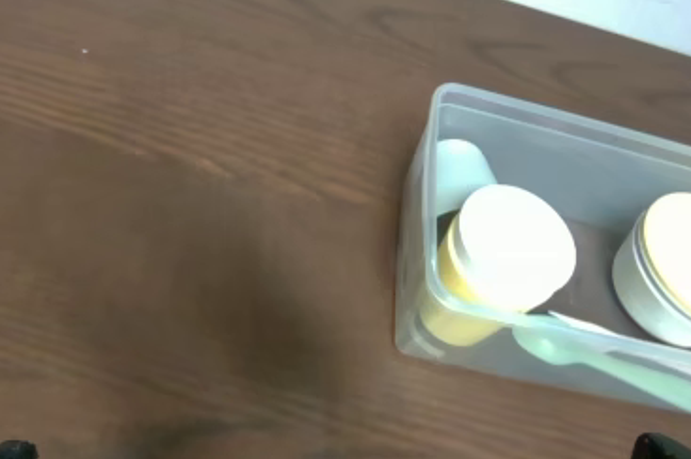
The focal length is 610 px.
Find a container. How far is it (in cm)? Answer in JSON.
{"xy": [599, 168], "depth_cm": 47.9}
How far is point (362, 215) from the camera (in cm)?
48.2
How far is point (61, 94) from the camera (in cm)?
47.5
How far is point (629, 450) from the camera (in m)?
0.43
